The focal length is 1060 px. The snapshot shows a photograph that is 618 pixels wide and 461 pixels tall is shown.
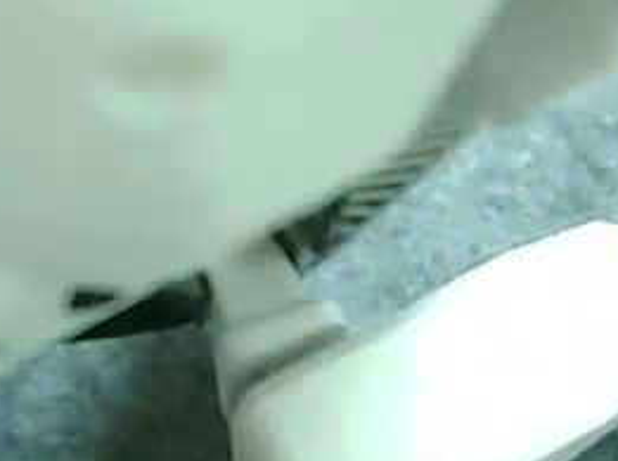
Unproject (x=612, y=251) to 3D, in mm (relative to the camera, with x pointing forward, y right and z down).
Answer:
(107, 30, 2)

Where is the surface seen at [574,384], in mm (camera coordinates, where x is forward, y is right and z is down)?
(102, 26, 15)

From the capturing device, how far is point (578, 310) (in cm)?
10.4

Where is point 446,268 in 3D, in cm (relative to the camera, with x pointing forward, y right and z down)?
(14.3, 1.8, 0.5)

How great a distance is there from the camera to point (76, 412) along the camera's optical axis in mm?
136

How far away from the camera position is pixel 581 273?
0.106 m

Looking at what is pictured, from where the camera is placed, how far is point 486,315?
0.103 metres

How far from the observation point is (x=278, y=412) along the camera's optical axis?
3.85 inches

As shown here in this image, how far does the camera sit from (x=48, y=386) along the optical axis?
13.7 centimetres

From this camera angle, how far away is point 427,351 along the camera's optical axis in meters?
0.102

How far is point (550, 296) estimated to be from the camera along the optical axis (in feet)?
0.343

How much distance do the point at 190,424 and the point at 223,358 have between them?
0.033 meters

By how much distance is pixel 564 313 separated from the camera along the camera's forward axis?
104 mm
